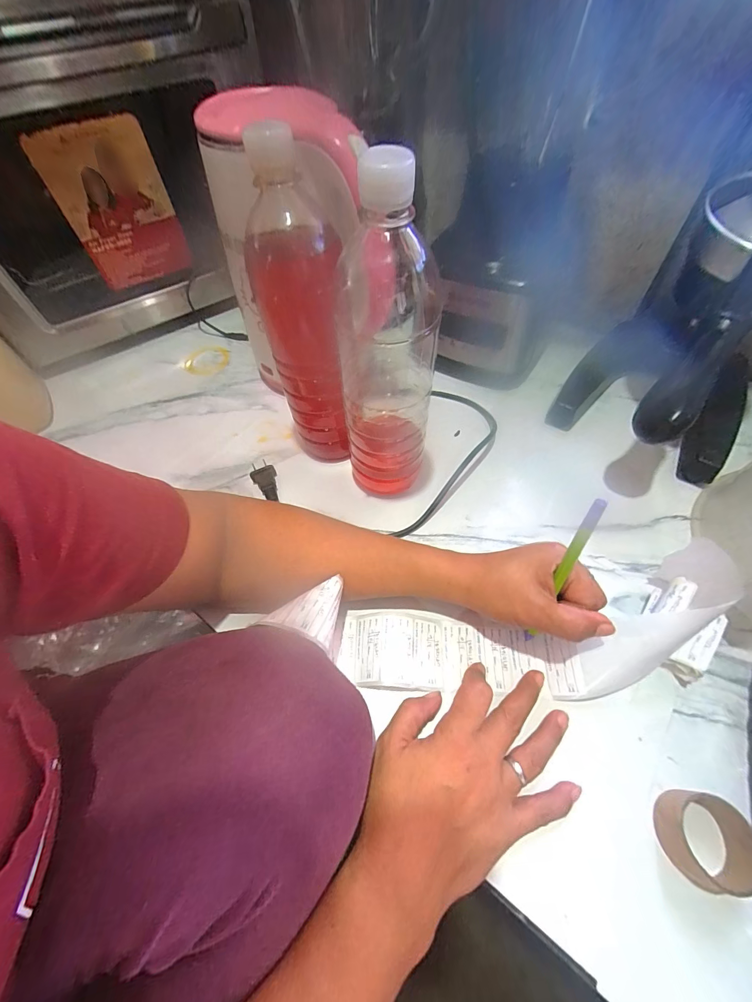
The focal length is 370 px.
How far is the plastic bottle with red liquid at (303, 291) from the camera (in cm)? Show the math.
Opposite edges: (288, 127), (299, 441)
Real size ≈ 28.1 cm
Size in pixels = √((299 - 288)² + (441 - 127)²) = 314 px
Depth = focal length · real size / size in pixels = 370 · 28.1 / 314 = 33.1 cm
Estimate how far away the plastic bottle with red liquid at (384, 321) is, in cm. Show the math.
Opposite edges: (391, 145), (389, 496)
Real size ≈ 28.4 cm
Size in pixels = √((391 - 389)² + (496 - 145)²) = 351 px
Depth = focal length · real size / size in pixels = 370 · 28.4 / 351 = 29.9 cm
